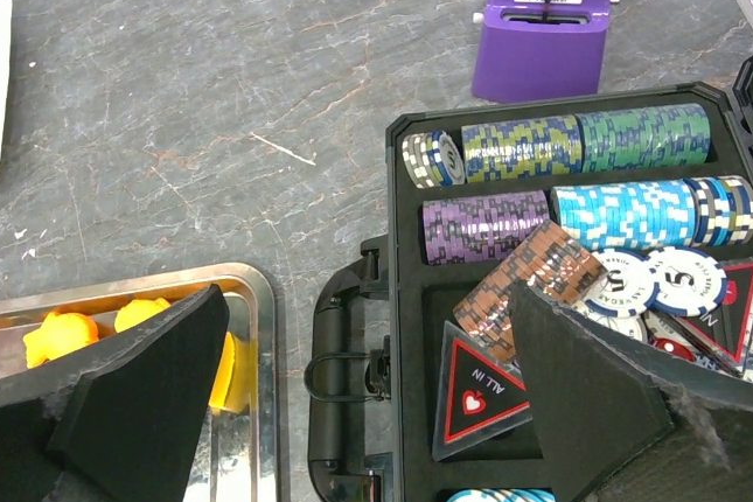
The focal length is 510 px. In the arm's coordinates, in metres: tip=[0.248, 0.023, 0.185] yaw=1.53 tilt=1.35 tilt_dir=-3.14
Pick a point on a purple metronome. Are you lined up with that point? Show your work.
Purple metronome: pixel (544, 16)
Where the gripper would land if lowered straight down: (412, 377)
Offset right in the image: about 0.098 m
Offset up in the image: about 0.230 m
Image right, in the arm's axes = (cos(yaw), sin(yaw)) = (cos(1.53), sin(1.53)) = (0.041, 0.999)
Image up, in the arm's axes = (-sin(yaw), cos(yaw)) = (-0.999, 0.041)
Move = offset right * image right + offset up * image up = 0.098 * (0.041, 0.999) + 0.230 * (-0.999, 0.041) = (-0.226, 0.107) m
Target = tip + move = (0.248, 0.023) + (-0.226, 0.107) = (0.022, 0.130) m
Distance to move = sqrt((-0.226)^2 + 0.107^2) = 0.250 m
Lined up (within 0.02 m)? 0.250 >= 0.02, so no
